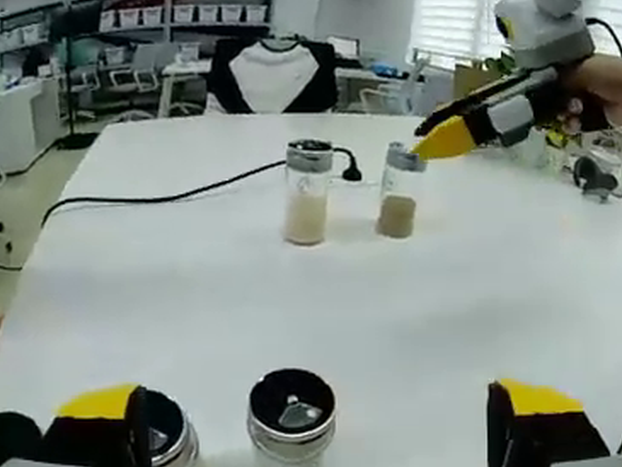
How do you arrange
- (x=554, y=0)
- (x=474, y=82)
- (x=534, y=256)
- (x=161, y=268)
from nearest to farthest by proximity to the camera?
(x=554, y=0)
(x=161, y=268)
(x=534, y=256)
(x=474, y=82)

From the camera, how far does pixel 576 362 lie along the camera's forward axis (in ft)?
0.957

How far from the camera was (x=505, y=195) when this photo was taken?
696 mm

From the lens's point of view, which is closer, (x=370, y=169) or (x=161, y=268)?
(x=161, y=268)

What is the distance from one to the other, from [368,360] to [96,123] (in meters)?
4.618

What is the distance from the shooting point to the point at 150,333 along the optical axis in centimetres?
30.4

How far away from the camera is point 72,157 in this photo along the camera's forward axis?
9.234ft

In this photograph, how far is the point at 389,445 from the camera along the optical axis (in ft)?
0.747

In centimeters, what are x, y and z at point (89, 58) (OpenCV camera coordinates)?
(-217.1, -168.9, 270.4)

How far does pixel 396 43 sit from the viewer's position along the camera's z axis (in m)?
4.088

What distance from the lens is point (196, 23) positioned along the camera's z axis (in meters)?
4.072

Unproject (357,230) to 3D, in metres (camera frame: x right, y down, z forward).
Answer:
(0.065, -0.004, 0.502)

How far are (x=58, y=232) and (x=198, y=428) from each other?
0.371m

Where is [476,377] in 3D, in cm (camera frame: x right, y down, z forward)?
(15.0, 13.2, 28.4)

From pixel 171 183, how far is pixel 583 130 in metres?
0.600

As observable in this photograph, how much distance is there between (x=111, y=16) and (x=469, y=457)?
5378 millimetres

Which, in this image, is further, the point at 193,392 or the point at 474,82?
the point at 474,82

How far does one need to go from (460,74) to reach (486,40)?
2.361 meters

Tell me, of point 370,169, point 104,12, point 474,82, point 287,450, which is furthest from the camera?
point 104,12

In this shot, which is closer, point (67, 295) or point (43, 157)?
point (67, 295)

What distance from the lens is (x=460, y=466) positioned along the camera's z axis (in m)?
0.208

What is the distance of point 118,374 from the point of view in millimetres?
256

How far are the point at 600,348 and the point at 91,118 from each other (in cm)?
501.2
